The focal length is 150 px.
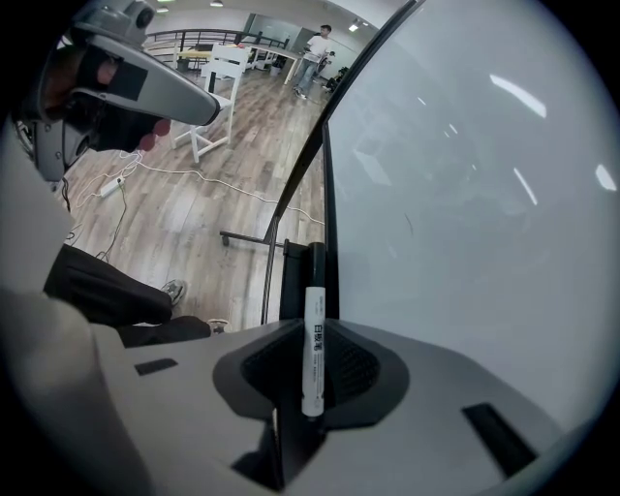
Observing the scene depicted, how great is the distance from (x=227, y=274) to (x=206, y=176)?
0.775m

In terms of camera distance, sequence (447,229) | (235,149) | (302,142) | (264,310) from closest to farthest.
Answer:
(447,229) < (264,310) < (235,149) < (302,142)

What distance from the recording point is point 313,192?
1.379m

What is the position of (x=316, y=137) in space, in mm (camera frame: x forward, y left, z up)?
(307, -8, 271)

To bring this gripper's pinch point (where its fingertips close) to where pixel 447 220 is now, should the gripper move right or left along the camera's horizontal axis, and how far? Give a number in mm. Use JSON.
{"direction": "right", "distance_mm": 72}

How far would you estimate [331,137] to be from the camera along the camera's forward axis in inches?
8.46

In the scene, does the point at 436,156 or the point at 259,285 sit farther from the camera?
the point at 259,285

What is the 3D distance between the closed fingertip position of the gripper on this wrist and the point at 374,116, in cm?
20.6

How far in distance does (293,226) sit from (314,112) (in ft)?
8.380

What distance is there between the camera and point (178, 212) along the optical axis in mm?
754

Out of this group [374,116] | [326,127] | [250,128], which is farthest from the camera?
[250,128]

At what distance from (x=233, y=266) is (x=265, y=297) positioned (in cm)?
44.8

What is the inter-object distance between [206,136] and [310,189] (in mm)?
1170

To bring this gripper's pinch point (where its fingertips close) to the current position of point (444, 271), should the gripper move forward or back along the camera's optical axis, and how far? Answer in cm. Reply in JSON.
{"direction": "back", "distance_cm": 5.2}

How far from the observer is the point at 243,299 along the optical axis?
2.626 ft

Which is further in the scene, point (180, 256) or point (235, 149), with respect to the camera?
point (235, 149)

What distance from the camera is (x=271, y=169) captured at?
123.1 cm

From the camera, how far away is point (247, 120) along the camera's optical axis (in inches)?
52.15

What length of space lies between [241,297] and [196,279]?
11.44 inches

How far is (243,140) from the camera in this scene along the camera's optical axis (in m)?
1.193

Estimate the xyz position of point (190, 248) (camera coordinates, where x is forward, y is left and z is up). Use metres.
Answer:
(0.738, 0.744, -0.002)

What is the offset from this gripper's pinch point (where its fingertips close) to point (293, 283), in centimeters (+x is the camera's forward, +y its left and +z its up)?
(1.1, 0.9, 2.4)

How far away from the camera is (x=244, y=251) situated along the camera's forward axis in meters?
0.896

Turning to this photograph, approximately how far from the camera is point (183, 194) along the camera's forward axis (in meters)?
0.798

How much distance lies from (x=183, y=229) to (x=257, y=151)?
0.986 m

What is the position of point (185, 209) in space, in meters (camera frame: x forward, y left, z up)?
(0.780, 0.850, 0.257)

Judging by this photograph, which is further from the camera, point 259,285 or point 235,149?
point 235,149
